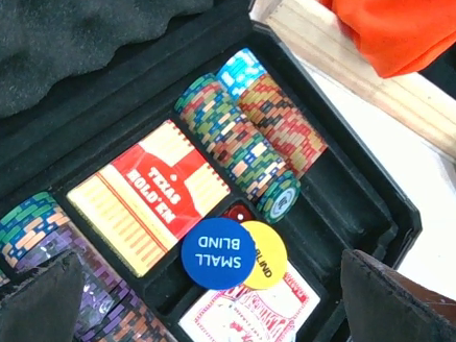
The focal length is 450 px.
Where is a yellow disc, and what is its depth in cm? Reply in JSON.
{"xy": [272, 258], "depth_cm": 31.1}
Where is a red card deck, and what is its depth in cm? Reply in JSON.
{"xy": [152, 196], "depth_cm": 28.6}
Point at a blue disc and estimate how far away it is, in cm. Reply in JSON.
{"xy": [219, 253], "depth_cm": 29.1}
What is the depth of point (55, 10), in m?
0.234
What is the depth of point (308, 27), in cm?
39.7
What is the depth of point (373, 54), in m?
0.369
